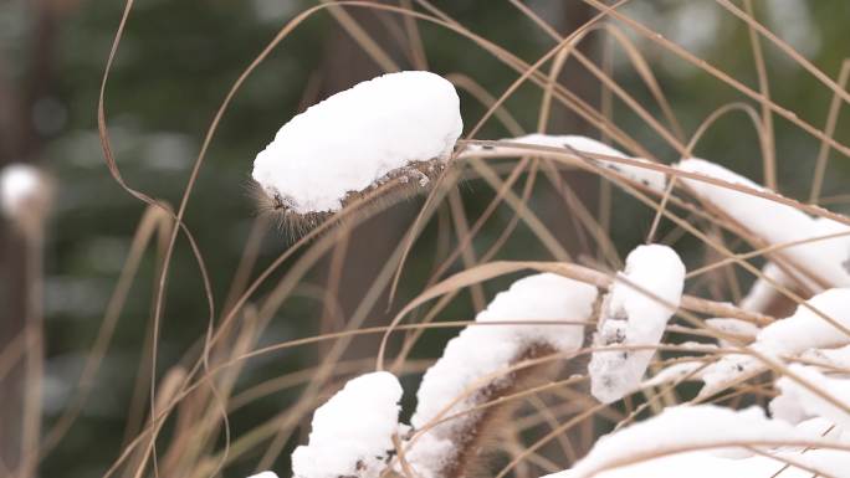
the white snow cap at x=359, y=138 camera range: 80 centimeters.
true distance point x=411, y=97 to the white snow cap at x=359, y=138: 4 centimeters.
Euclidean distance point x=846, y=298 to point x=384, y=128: 25 centimeters.
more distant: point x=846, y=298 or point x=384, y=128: Point x=846, y=298.
